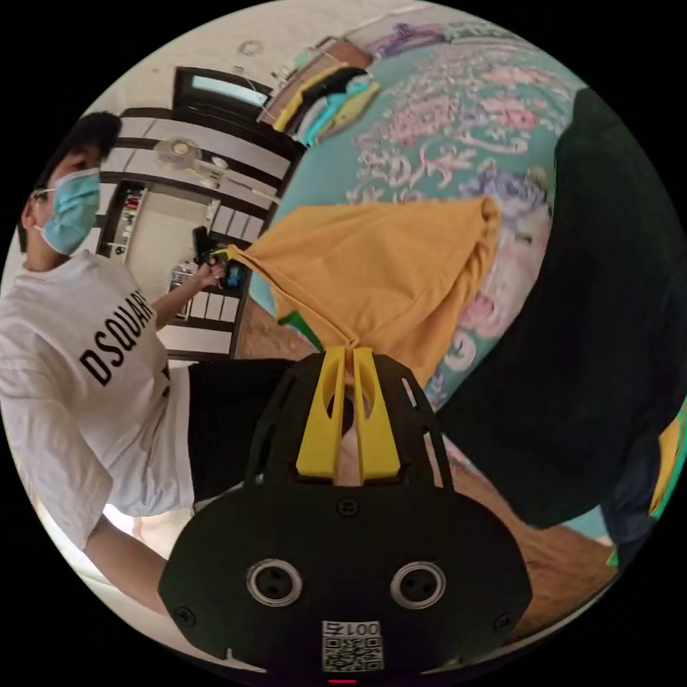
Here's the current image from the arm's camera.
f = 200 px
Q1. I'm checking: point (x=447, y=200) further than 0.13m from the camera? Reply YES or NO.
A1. YES

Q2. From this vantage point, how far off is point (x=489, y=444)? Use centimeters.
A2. Roughly 15.3cm.

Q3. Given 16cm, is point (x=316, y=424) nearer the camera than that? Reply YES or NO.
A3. YES

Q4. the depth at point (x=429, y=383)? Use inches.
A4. That's 8.8in.

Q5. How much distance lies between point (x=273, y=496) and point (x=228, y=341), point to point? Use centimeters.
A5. 305.0cm

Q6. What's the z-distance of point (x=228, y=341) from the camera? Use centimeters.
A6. 260.4cm from the camera.

